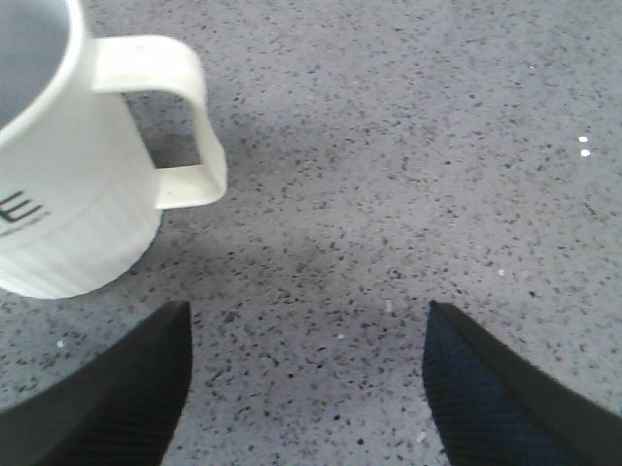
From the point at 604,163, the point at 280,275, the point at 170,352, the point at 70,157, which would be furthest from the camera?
the point at 604,163

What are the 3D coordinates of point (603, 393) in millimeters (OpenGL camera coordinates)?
(112, -65, -182)

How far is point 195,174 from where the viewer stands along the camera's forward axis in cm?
19.9

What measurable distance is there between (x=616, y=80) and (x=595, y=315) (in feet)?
0.422

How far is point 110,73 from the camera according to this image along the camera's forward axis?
0.419ft

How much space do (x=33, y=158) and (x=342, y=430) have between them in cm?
13.4

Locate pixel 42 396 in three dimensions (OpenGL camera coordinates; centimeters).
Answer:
(-4.3, -2.8, -7.8)

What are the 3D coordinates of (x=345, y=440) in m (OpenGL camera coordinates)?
(0.013, -0.079, -0.173)

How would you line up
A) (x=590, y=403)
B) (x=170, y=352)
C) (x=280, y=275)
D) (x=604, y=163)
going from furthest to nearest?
(x=604, y=163) → (x=280, y=275) → (x=170, y=352) → (x=590, y=403)

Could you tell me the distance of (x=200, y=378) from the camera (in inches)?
4.27

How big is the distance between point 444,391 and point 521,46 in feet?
0.715

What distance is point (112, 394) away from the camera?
3.01 inches

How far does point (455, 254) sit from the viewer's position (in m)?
0.204

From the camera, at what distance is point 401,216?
0.692ft

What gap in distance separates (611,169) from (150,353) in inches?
8.76

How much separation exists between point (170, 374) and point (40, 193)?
0.213ft

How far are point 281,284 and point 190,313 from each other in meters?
0.089

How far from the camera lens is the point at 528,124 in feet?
0.765

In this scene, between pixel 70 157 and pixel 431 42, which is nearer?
pixel 70 157

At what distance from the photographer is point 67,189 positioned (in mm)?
131

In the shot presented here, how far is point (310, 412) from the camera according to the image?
6.94 inches

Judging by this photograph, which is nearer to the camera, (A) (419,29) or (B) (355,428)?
(B) (355,428)
